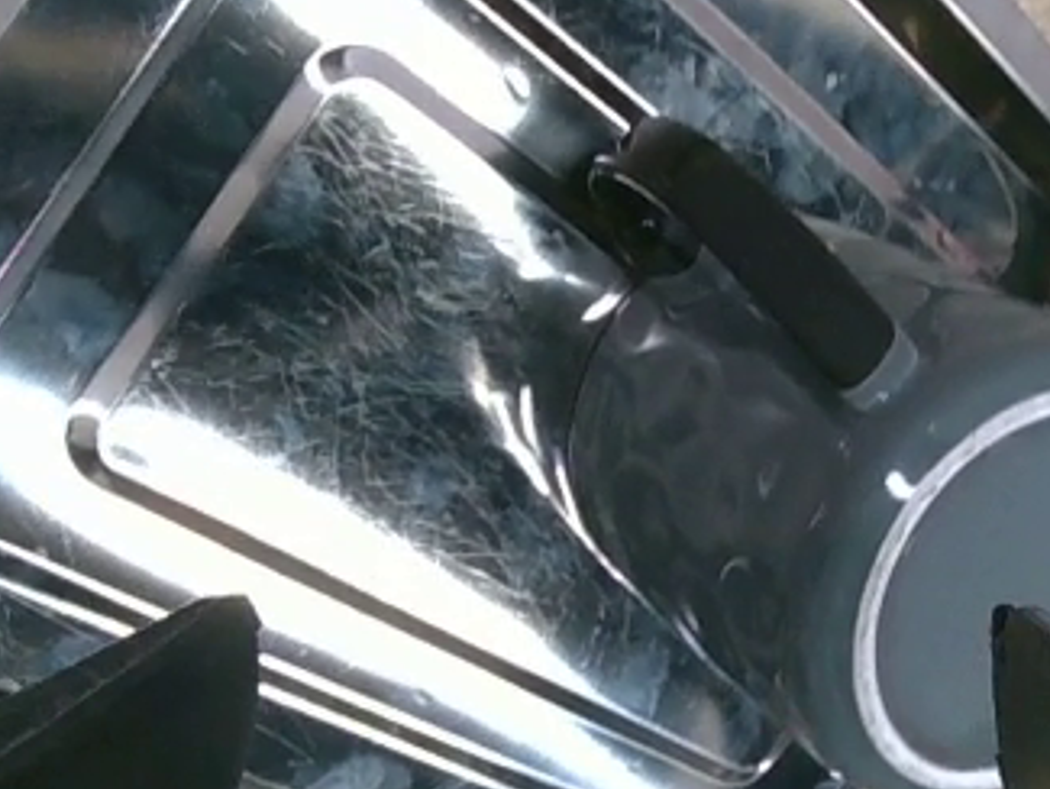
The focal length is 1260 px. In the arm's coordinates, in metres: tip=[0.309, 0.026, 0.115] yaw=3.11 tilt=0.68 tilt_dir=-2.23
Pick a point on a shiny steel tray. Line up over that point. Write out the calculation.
Shiny steel tray: at (121, 121)
Where the gripper would land: (405, 398)
Offset right in the picture ≈ -0.044 m
Offset up in the picture ≈ 0.052 m
Picture right, in the arm's axes = (cos(yaw), sin(yaw)) = (cos(3.11), sin(3.11)) = (-1.000, 0.032)
Picture up, in the arm's axes = (-sin(yaw), cos(yaw)) = (-0.032, -1.000)
Move = offset right × picture right + offset up × picture up = -0.044 × (-1.000, 0.032) + 0.052 × (-0.032, -1.000) = (0.042, -0.053) m
Goal = tip + move = (0.309, 0.026) + (0.042, -0.053) = (0.351, -0.027) m
Length of the move = √(0.042² + (-0.053)²) = 0.068 m
Lined up to begin with (within 0.02 m)? 0.068 ≥ 0.02, so no
